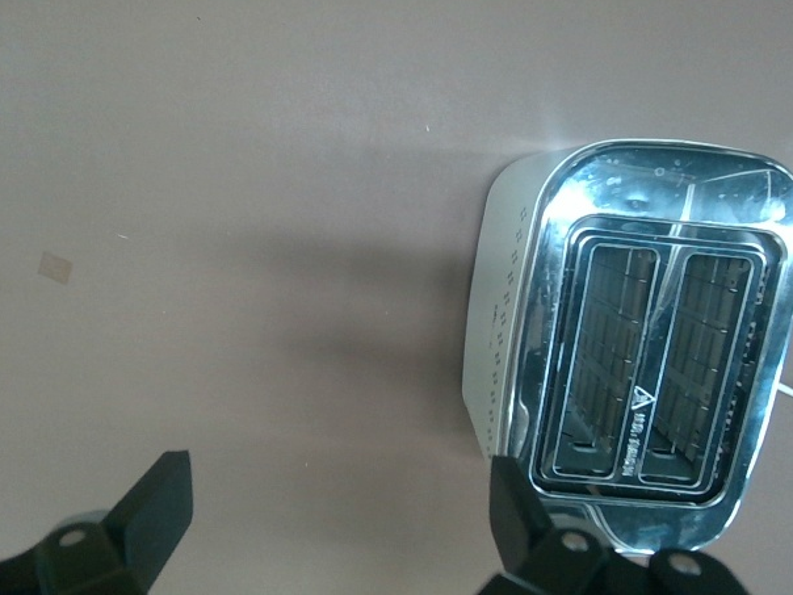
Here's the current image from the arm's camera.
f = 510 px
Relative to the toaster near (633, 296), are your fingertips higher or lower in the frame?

lower

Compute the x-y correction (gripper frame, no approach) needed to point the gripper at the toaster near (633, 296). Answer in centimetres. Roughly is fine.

16cm to the right, 4cm up

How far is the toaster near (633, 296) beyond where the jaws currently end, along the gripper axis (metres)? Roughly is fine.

0.14m

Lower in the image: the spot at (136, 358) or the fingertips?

the fingertips

